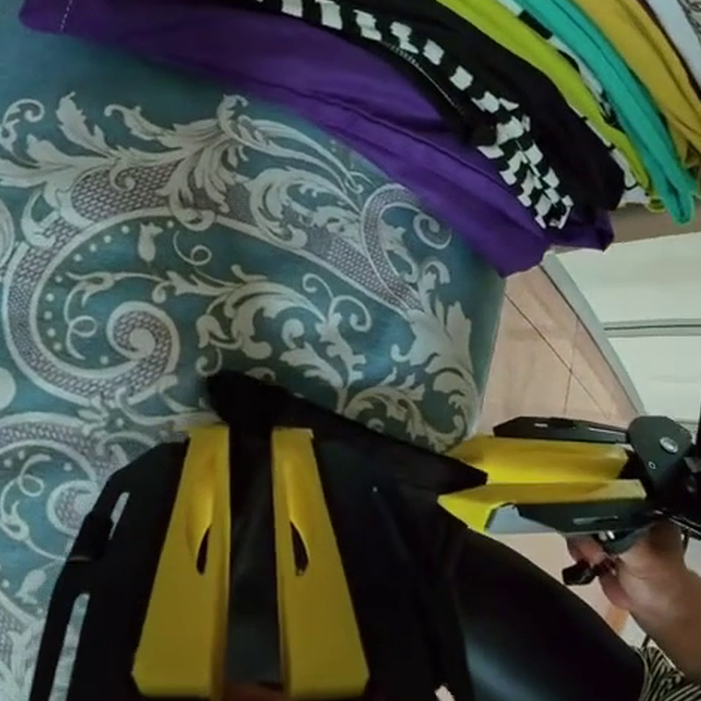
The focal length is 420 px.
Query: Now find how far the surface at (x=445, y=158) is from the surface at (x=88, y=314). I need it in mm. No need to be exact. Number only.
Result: 260
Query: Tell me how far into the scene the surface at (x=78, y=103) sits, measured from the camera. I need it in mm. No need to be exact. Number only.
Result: 194
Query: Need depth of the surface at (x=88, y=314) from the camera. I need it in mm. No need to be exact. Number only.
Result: 194
